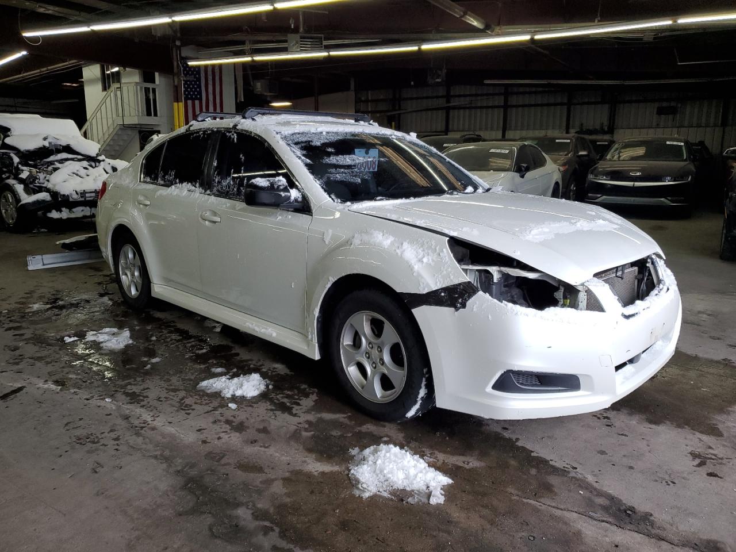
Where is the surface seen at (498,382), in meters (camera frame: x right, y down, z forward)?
(0.57, 0.47, 2.39)

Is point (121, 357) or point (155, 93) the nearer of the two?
point (121, 357)

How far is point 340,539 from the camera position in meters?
2.05

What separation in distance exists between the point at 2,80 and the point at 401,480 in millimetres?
25941

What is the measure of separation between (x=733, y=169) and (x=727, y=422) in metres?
5.37

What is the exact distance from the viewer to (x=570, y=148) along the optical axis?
12.0 m

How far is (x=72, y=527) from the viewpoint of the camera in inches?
83.2

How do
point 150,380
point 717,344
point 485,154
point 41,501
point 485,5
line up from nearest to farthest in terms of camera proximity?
1. point 41,501
2. point 150,380
3. point 717,344
4. point 485,154
5. point 485,5

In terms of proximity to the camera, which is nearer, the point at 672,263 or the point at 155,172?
the point at 155,172

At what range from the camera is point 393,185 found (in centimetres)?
340

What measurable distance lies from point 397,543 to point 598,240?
1719 mm

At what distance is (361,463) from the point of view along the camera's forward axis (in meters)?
2.53

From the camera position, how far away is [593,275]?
2.48 m

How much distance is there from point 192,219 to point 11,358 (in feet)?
5.28

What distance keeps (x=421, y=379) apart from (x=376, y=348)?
306 millimetres

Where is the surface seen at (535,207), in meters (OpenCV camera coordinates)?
(0.98, -0.40, 3.21)

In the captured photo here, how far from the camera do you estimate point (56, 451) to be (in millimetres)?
2648

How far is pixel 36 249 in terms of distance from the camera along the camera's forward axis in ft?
25.9

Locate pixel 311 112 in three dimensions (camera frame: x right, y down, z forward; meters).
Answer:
(-0.44, -1.26, 4.21)

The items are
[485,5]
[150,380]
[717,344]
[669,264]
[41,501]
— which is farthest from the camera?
[485,5]

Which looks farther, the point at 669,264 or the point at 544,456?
the point at 669,264

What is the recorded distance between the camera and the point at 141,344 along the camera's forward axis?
411 cm

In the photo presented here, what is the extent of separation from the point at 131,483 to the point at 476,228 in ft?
6.31
